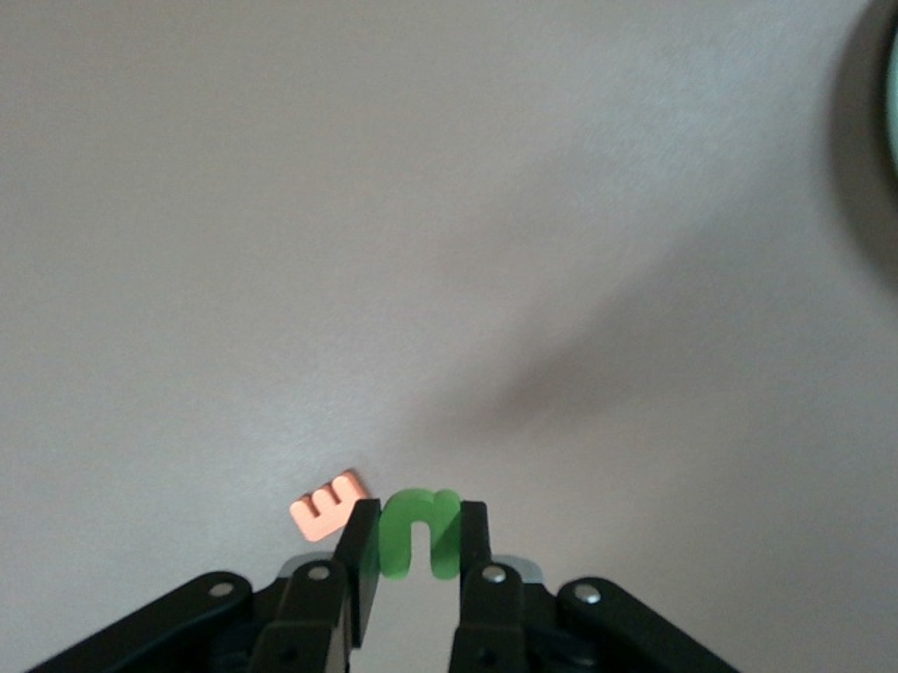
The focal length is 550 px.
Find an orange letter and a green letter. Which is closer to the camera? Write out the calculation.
Orange letter: pixel (329, 506), depth ≈ 24.4 cm
Green letter: pixel (399, 530), depth ≈ 15.0 cm
Compare the depths: 15.0 < 24.4
Closer to the camera: green letter
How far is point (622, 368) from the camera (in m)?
0.241
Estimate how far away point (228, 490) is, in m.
0.254
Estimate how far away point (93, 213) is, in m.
0.254
